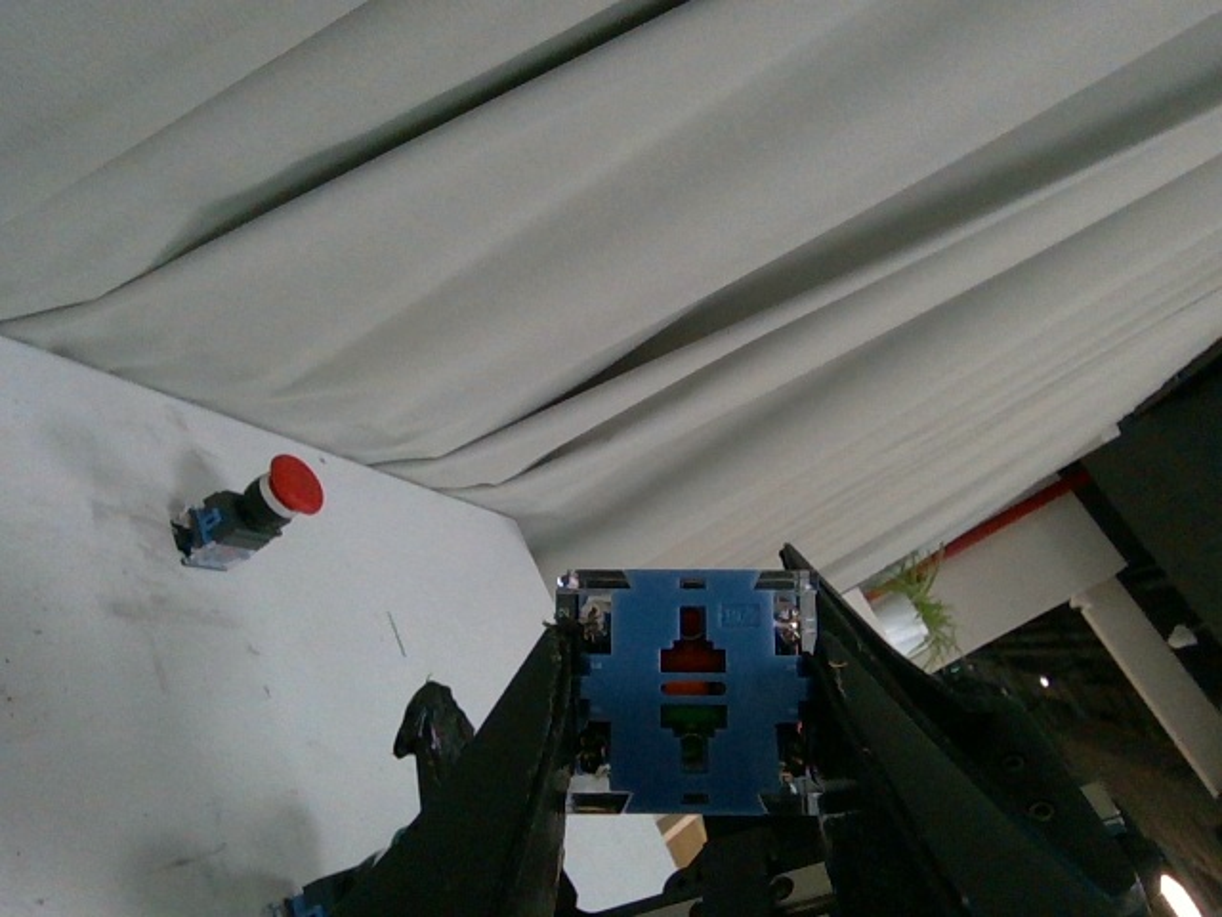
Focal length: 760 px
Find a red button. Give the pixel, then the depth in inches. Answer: (249,511), 16.3 inches
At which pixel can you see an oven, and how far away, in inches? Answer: No oven visible
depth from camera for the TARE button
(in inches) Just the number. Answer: No TARE button visible
